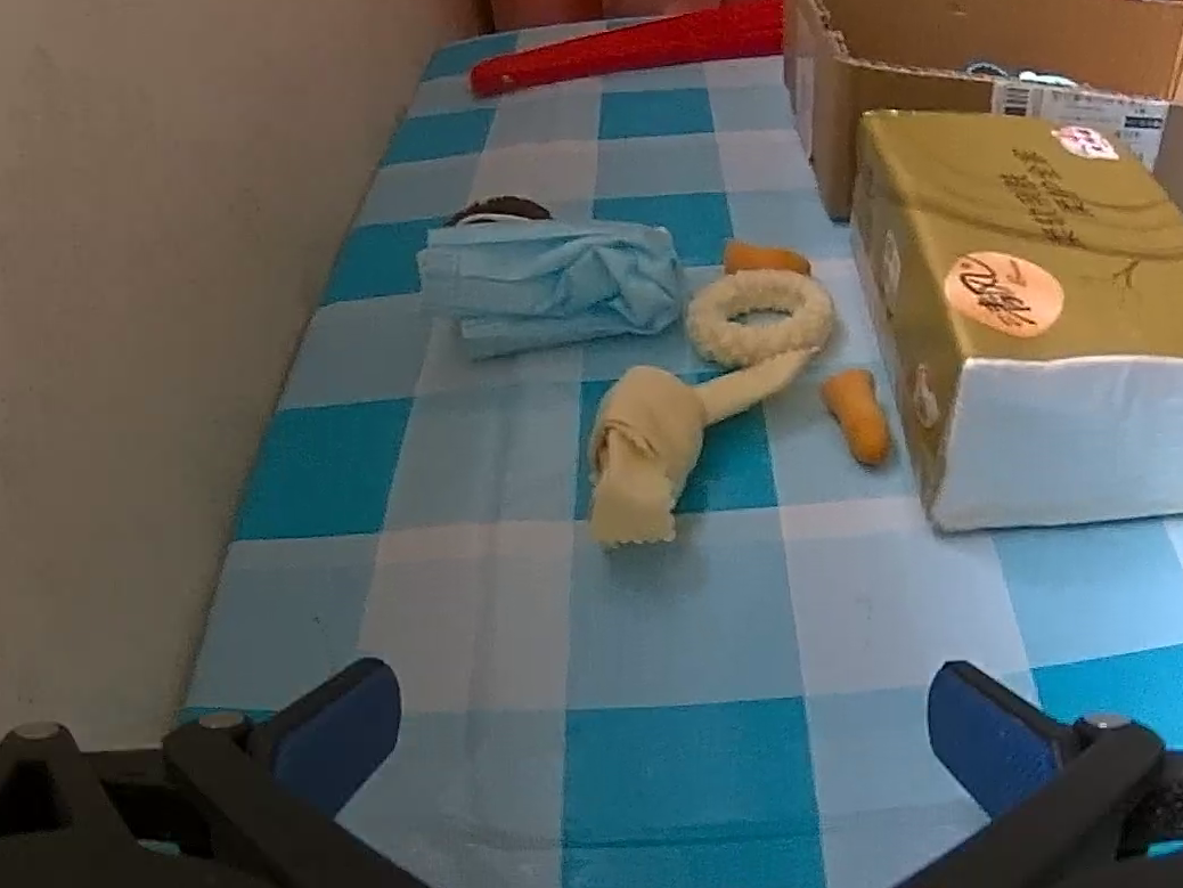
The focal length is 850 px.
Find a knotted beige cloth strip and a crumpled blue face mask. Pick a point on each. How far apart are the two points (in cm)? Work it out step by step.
Knotted beige cloth strip: pixel (652, 450), depth ≈ 21.4 cm
Crumpled blue face mask: pixel (555, 279), depth ≈ 26.7 cm
Difference across the image ≈ 6.5 cm
Depth difference = 26.7 - 21.4 = 5.3 cm
Distance = √(difference across the image² + depth difference²) = √(6.5² + 5.3²) = 8.4 cm
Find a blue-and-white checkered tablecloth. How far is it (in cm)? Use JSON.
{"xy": [675, 775], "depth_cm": 18.1}
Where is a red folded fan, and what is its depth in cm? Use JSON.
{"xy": [629, 46], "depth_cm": 43.8}
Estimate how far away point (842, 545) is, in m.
0.221
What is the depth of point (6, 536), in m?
0.139
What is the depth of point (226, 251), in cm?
24.4
